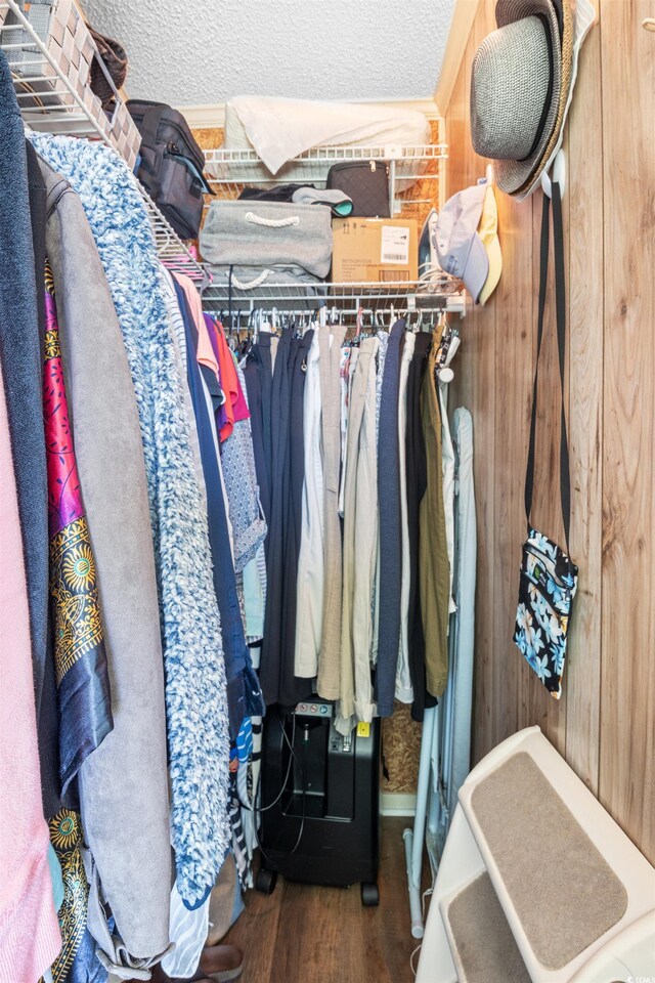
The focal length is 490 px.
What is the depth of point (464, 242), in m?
1.21
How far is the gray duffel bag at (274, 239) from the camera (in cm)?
147.2
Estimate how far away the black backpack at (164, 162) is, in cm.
127.8
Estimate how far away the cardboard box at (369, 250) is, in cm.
150.7
